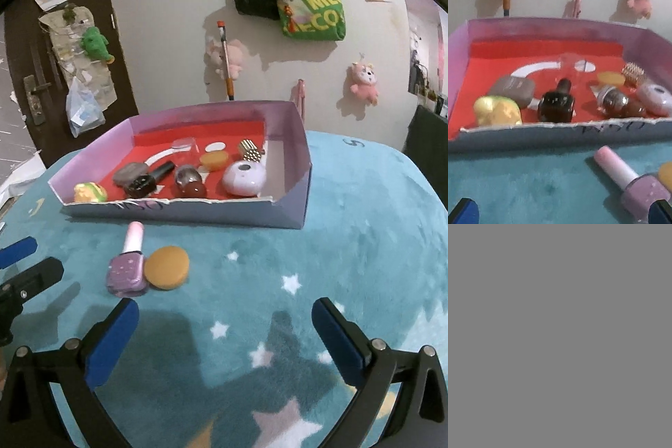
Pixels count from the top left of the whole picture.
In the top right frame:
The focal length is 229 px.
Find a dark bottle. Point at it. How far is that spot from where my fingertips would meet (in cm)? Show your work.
Where the fingertips would meet: pixel (561, 198), depth: about 13.1 cm
Dark bottle: pixel (557, 103), depth: about 22.6 cm
Ahead = object depth - fingertip depth = 22.6 - 13.1 = 9.5 cm
Right of the fingertips: about -0.5 cm
Down from the fingertips: about -7.0 cm
Straight-line distance = sqrt(ahead^2 + right^2 + down^2) = sqrt(9.5^2 + (-0.5)^2 + (-7.0)^2) = 11.8 cm
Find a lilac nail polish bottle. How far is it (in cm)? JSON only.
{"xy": [632, 186], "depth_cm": 16.3}
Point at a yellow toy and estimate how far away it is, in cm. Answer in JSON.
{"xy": [497, 112], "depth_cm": 16.6}
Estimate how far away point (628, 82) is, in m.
0.314
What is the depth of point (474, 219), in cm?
10.6
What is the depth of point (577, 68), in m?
0.337
